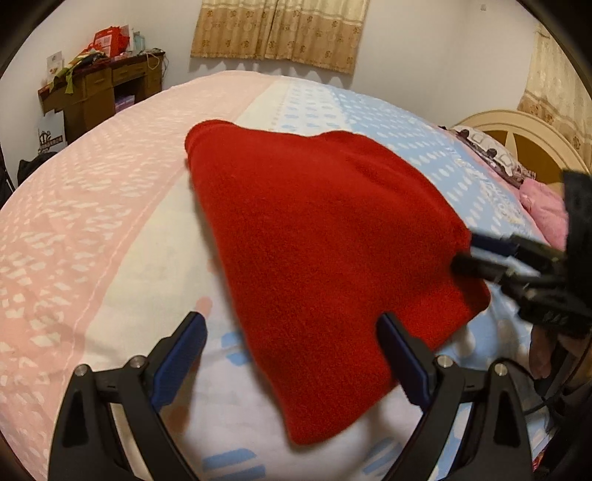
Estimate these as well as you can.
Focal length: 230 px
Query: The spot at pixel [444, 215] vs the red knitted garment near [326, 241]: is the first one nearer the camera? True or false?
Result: False.
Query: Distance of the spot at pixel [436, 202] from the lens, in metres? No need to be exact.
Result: About 0.15 m from the camera.
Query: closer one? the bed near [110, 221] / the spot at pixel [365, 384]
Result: The spot at pixel [365, 384] is nearer the lens.
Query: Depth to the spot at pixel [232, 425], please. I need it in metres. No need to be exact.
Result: Its depth is about 0.08 m.
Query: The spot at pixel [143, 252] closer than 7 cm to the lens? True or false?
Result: False.
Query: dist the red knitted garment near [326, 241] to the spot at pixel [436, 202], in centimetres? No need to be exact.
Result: It comes to 11 cm.
